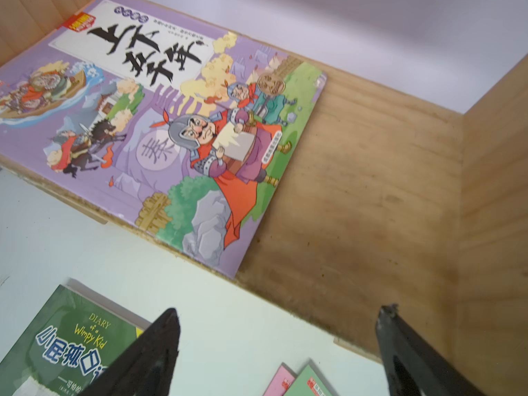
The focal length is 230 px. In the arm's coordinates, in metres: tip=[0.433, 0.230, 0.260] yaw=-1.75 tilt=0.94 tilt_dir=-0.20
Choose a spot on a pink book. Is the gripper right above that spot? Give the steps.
Pink book: pixel (285, 378)
Spot straight below the gripper: (271, 319)
Offset right in the picture ≈ 0.018 m
Offset up in the picture ≈ -0.061 m
Picture right, in the arm's axes = (cos(yaw), sin(yaw)) = (cos(-1.75), sin(-1.75)) = (-0.178, -0.984)
Picture up, in the arm's axes = (-sin(yaw), cos(yaw)) = (0.984, -0.178)
Move = offset right × picture right + offset up × picture up = 0.018 × (-0.178, -0.984) + (-0.061) × (0.984, -0.178) = (-0.063, -0.007) m
Target = tip + move = (0.433, 0.230) + (-0.063, -0.007) = (0.370, 0.223) m
Length of the move = √((-0.063)² + (-0.007)²) = 0.063 m
Lined up (within 0.02 m)? 0.063 ≥ 0.02, so no
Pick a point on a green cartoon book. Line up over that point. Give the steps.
Green cartoon book: pixel (307, 388)
Spot straight below the gripper: (271, 319)
Offset right in the picture ≈ 0.046 m
Offset up in the picture ≈ -0.069 m
Picture right, in the arm's axes = (cos(yaw), sin(yaw)) = (cos(-1.75), sin(-1.75)) = (-0.178, -0.984)
Picture up, in the arm's axes = (-sin(yaw), cos(yaw)) = (0.984, -0.178)
Move = offset right × picture right + offset up × picture up = 0.046 × (-0.178, -0.984) + (-0.069) × (0.984, -0.178) = (-0.076, -0.033) m
Target = tip + move = (0.433, 0.230) + (-0.076, -0.033) = (0.357, 0.197) m
Length of the move = √((-0.076)² + (-0.033)²) = 0.083 m
Lined up already (within 0.02 m)? 0.083 ≥ 0.02, so no
